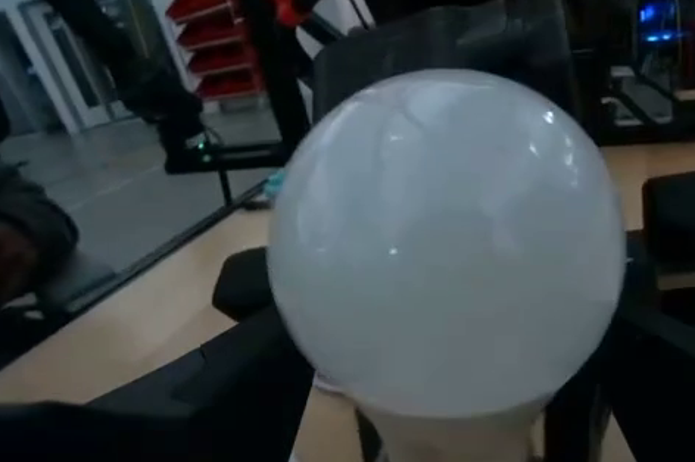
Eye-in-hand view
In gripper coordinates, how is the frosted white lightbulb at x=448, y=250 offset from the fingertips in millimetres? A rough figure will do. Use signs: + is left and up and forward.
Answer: [+5, +30, -37]
